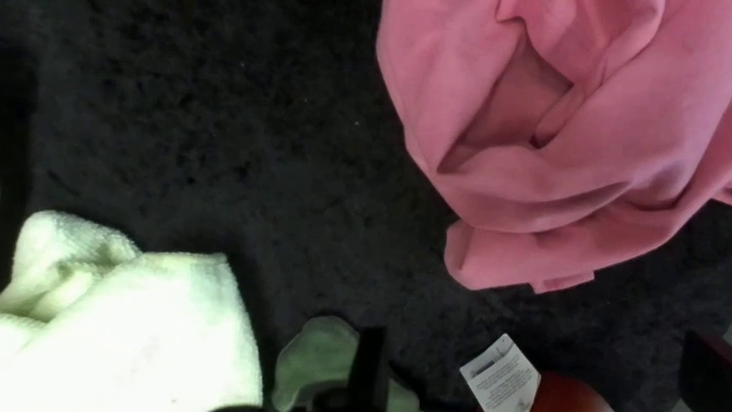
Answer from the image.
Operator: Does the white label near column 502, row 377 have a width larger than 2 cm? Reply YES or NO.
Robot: YES
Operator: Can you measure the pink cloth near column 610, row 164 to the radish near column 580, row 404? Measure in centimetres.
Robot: Measured in 3D, the distance from the pink cloth near column 610, row 164 to the radish near column 580, row 404 is 12.6 cm.
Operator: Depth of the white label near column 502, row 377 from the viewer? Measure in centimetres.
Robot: From where the picture was taken, the white label near column 502, row 377 is about 27.8 cm away.
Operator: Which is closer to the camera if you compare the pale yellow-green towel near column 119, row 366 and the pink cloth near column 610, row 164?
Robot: The pale yellow-green towel near column 119, row 366 and the pink cloth near column 610, row 164 differ in depth, and the closer of them is the pink cloth.
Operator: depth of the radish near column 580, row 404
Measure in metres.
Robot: From the lens, the radish near column 580, row 404 is about 0.264 m away.
